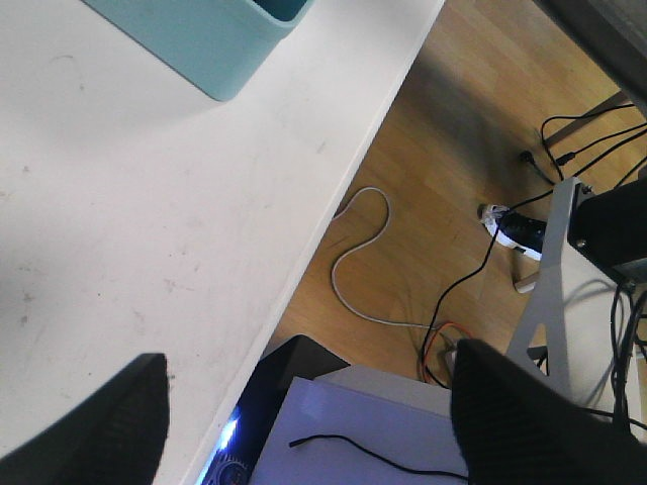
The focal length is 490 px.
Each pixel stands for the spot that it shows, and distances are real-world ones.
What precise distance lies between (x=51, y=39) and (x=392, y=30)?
293mm

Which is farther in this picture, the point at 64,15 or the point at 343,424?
the point at 343,424

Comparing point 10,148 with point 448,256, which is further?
point 448,256

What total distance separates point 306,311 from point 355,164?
2.471 ft

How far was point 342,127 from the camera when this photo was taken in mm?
409

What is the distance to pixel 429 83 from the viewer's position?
1.507 meters

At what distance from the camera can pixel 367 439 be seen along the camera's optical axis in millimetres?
659

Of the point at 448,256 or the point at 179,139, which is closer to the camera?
the point at 179,139

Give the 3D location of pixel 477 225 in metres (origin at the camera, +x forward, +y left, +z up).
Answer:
(1.443, -0.447, -0.017)

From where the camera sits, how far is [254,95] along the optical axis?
376mm

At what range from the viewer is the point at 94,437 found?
0.070 m

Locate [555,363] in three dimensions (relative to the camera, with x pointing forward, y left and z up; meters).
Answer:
(0.431, -0.200, -0.124)

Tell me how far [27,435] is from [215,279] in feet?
0.415

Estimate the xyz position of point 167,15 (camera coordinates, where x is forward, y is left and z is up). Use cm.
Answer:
(30.7, 9.6, 12.6)

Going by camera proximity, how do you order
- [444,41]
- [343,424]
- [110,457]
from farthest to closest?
[444,41]
[343,424]
[110,457]

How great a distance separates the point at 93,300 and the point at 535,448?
0.851ft

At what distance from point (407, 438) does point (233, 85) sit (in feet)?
1.539

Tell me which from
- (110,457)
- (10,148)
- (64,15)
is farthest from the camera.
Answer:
(64,15)

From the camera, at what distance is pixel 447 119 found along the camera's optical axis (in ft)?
4.934

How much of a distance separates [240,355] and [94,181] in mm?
139

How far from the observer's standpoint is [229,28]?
29.4cm

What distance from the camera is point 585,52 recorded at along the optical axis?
0.831 meters

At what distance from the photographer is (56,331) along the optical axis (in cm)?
26.9
